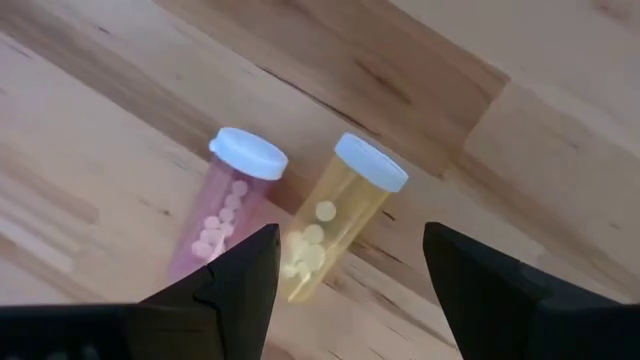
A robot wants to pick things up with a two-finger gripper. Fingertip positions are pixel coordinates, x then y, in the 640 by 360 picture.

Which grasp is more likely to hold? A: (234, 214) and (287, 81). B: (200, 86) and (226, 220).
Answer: A

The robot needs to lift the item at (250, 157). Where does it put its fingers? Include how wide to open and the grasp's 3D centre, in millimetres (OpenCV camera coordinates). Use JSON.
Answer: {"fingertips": [[242, 185], [278, 115]], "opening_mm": 31, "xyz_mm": [-25, -11, 124]}

